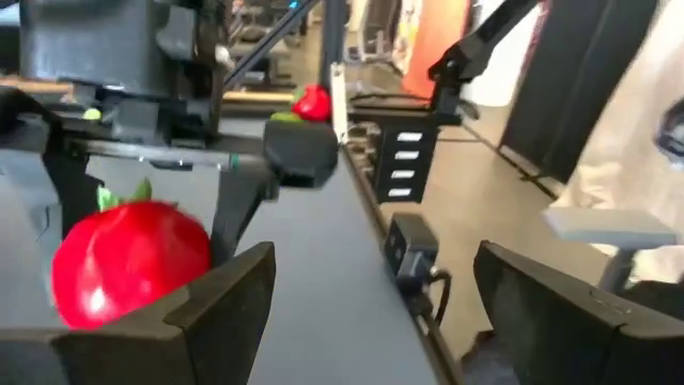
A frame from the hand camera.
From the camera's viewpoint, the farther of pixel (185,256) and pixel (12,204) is pixel (12,204).
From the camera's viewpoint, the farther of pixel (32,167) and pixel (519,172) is pixel (519,172).
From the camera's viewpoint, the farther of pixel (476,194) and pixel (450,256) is pixel (476,194).
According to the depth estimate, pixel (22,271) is 26.7 cm from the camera.
